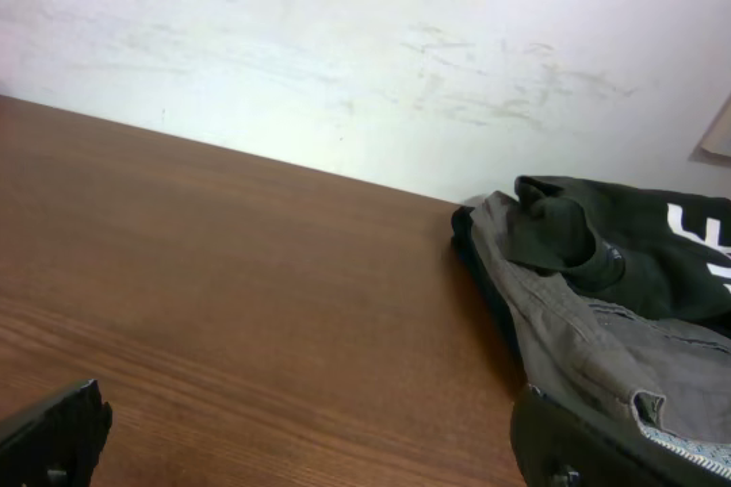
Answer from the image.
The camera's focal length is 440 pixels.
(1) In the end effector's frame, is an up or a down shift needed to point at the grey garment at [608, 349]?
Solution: Down
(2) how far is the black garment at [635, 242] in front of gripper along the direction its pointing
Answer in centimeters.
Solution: 26.9 cm
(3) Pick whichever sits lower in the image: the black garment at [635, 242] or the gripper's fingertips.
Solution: The gripper's fingertips
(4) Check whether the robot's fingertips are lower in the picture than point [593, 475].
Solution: Nope
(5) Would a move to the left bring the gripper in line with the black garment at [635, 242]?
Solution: Nope
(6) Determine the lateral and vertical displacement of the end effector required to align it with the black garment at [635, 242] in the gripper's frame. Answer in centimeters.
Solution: 27.8 cm right, then 8.4 cm down
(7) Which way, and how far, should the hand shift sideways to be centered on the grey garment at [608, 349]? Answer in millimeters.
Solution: 188 mm right
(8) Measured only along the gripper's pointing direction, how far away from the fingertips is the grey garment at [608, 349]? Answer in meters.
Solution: 0.151 m
